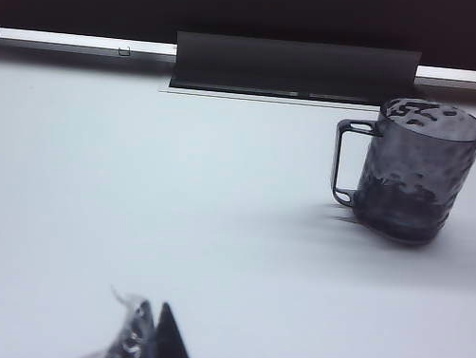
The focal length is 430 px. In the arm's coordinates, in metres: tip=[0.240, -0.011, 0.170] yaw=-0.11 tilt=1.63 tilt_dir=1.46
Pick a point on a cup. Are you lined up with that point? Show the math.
Cup: pixel (411, 169)
Going straight down, the gripper lands: below the picture
Gap right in the picture ≈ 0.174 m
Gap up in the picture ≈ 0.220 m
Picture right, in the arm's axes = (cos(yaw), sin(yaw)) = (cos(-0.11), sin(-0.11)) = (0.994, -0.110)
Picture up, in the arm's axes = (-sin(yaw), cos(yaw)) = (0.110, 0.994)
Move = gap right × picture right + gap up × picture up = 0.174 × (0.994, -0.110) + 0.220 × (0.110, 0.994) = (0.197, 0.200) m
Goal = tip + move = (0.240, -0.011) + (0.197, 0.200) = (0.437, 0.189) m
Length of the move = √(0.197² + 0.200²) = 0.281 m
Lined up (within 0.02 m)? 0.281 ≥ 0.02, so no
